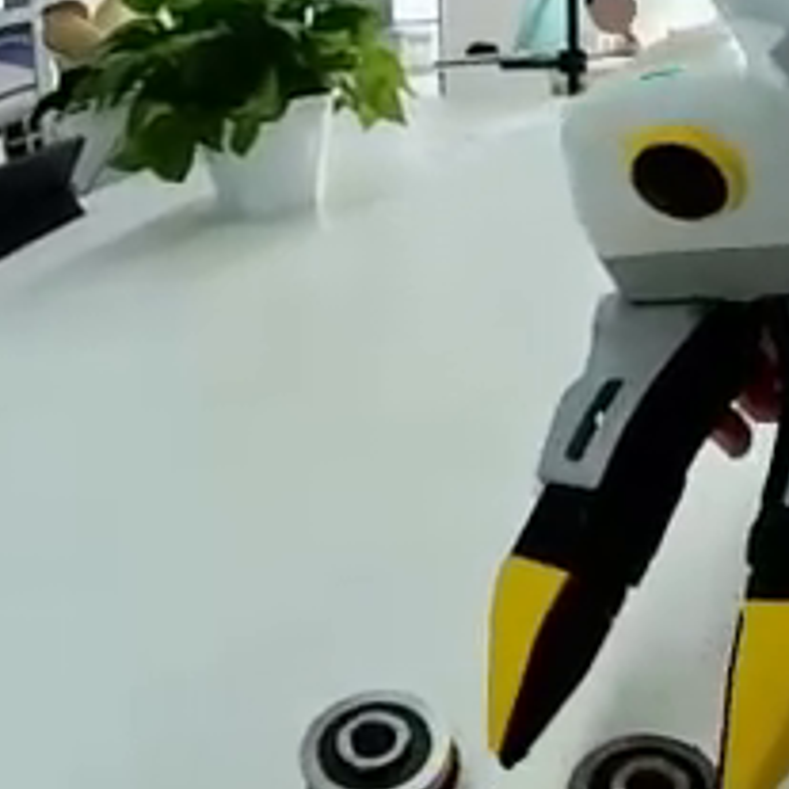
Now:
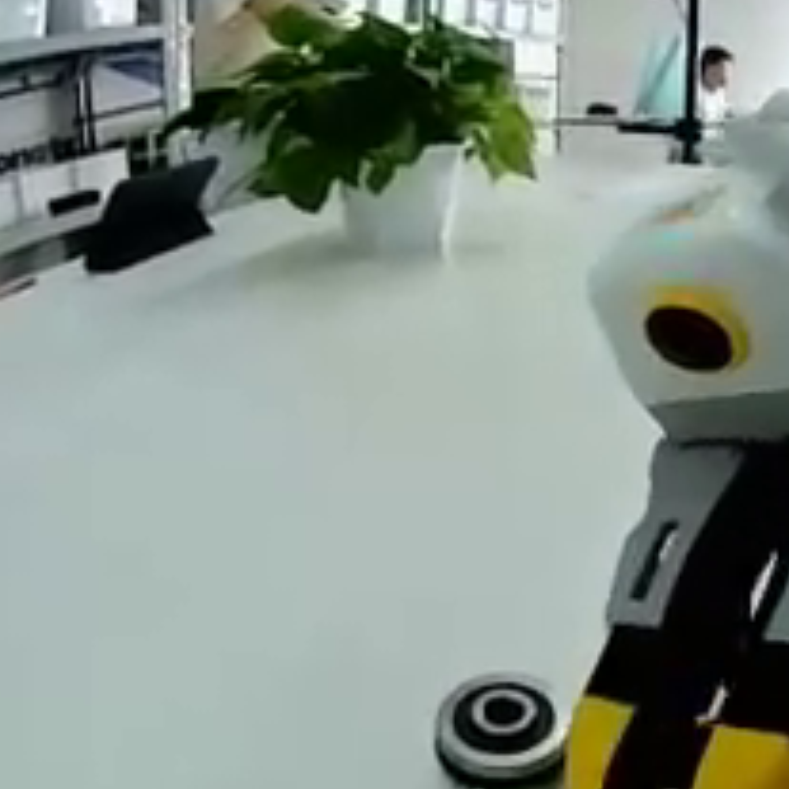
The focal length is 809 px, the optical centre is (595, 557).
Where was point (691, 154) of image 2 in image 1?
[576, 85]
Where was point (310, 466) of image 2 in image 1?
[175, 459]
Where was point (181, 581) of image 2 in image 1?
[44, 606]
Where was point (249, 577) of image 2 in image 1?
[113, 594]
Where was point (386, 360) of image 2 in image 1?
[255, 331]
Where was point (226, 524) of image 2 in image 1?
[89, 535]
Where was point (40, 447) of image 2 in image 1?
out of view
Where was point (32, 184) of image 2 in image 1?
out of view
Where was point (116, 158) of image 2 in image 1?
out of view
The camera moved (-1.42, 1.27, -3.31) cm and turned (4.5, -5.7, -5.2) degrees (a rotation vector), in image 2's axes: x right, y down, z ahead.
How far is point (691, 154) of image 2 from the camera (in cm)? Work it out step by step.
Match in image 1: (576, 85)
Lens distortion: too large to triangulate
Depth by eye ≈ 195.2 cm
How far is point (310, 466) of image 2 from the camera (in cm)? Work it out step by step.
Match in image 1: (175, 459)
Lens distortion: too large to triangulate
Depth by eye ≈ 42.3 cm
